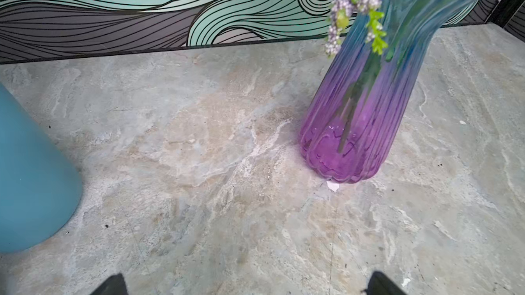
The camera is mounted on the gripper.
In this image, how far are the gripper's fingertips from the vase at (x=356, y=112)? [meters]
0.200 m
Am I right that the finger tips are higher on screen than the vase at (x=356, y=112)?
no
